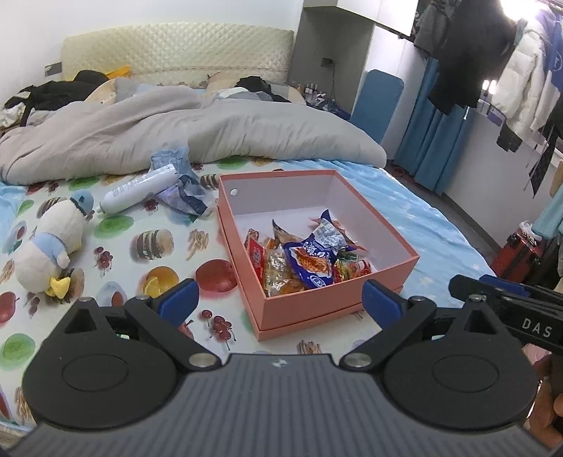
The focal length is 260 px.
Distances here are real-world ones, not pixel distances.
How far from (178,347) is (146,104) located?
963 millimetres

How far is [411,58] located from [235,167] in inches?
77.01

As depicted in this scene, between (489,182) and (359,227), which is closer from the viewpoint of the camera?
(359,227)

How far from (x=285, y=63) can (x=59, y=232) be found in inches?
79.98

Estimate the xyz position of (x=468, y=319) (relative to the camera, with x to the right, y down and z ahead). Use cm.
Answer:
(6.5, 3.5, 7.0)

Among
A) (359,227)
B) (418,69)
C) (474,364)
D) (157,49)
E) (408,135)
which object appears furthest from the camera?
(408,135)

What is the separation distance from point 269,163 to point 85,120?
67.5cm

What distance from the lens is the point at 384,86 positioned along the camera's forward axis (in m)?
1.586

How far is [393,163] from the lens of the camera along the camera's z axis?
2.493 metres

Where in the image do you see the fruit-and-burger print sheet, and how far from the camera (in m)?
[148, 246], 0.521 m

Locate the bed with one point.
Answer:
(415, 218)

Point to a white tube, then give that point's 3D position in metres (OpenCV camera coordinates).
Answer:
(141,190), at (-0.348, -0.074, 0.587)

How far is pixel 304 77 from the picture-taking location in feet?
6.596

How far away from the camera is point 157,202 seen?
641 mm

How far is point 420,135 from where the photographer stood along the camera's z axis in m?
2.141

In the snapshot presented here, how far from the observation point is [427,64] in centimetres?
179.5

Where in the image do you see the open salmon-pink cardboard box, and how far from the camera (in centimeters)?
(317, 302), 37.9 centimeters

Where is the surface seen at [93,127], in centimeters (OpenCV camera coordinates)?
(-59.6, -29.3, 64.1)

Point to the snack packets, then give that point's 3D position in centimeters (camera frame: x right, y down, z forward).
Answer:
(310, 260), at (5.1, 7.2, 46.1)

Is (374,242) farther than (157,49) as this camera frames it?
No

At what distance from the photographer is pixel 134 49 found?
136.4 cm

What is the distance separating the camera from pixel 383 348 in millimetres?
63

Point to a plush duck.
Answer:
[53, 246]
